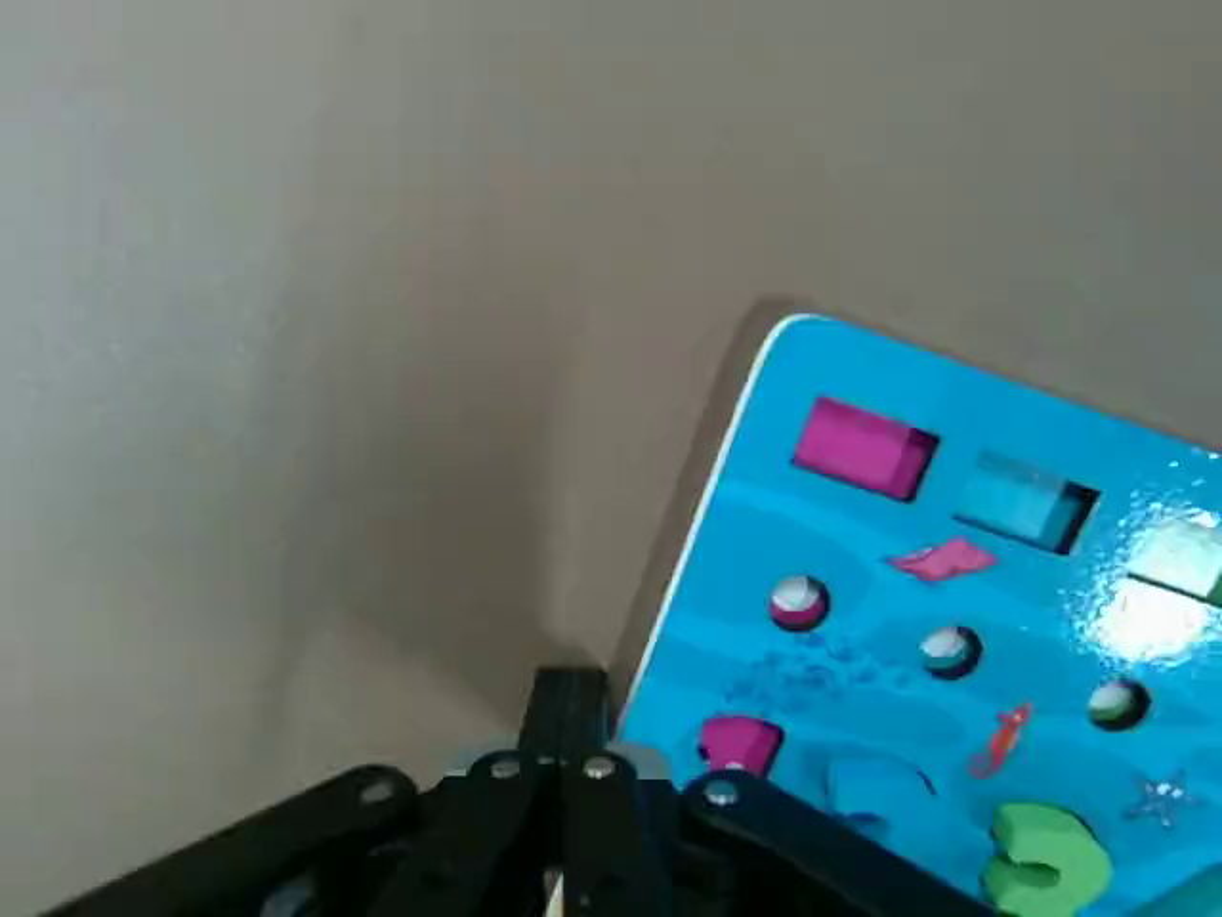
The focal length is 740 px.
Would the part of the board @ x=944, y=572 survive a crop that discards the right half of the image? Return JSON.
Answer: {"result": "no"}
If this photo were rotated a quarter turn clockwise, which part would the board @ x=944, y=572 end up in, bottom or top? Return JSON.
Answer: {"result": "bottom"}
